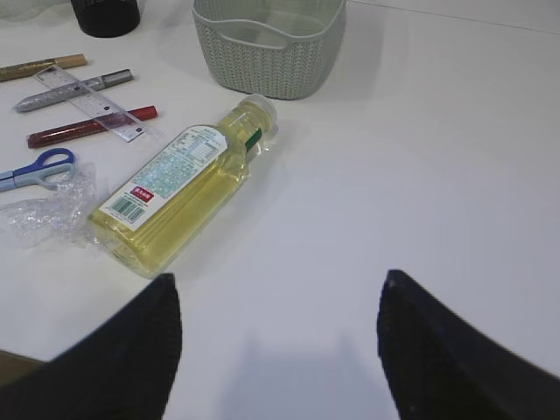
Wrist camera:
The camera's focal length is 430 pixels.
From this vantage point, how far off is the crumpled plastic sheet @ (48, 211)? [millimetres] Around 366 millimetres
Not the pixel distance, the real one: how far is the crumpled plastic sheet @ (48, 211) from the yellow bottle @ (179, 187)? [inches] Around 4.6 inches
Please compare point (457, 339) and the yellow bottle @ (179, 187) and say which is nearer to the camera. Point (457, 339)
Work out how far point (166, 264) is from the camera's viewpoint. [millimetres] Around 371 millimetres
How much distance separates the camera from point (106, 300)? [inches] Around 13.9 inches
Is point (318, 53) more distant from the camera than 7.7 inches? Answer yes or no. Yes
